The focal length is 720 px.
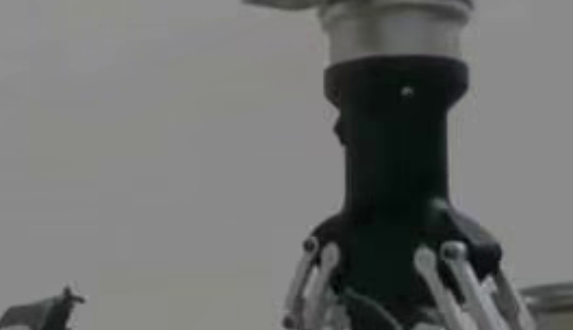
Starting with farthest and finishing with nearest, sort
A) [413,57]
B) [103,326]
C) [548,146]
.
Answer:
[548,146] > [103,326] > [413,57]

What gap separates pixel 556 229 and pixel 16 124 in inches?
21.53

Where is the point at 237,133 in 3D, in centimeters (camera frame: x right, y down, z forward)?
(-4.9, -3.0, 69.4)

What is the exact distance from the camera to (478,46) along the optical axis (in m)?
0.765

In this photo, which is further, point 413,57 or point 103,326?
point 103,326

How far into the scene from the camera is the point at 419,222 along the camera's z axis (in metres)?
0.360

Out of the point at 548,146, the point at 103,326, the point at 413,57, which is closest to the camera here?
the point at 413,57

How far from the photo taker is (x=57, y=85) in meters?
0.642

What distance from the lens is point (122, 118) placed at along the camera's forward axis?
0.660 m

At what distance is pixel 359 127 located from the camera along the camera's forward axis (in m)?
0.367

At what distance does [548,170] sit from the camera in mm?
777

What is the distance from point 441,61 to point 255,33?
36.6cm

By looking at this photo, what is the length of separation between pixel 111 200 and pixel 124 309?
0.333 ft

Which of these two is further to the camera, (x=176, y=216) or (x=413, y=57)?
(x=176, y=216)

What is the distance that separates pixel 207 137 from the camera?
0.684 m

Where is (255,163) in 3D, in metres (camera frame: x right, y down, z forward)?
(-0.033, -0.001, 0.699)

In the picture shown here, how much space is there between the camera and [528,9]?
0.783 meters

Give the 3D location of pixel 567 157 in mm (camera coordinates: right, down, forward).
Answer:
(282, -9, 784)

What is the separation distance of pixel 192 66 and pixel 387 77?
35.8cm

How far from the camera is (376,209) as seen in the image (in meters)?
0.366

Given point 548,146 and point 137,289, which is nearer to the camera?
point 137,289

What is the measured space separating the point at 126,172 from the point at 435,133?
0.366m

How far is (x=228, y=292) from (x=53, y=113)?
0.237m
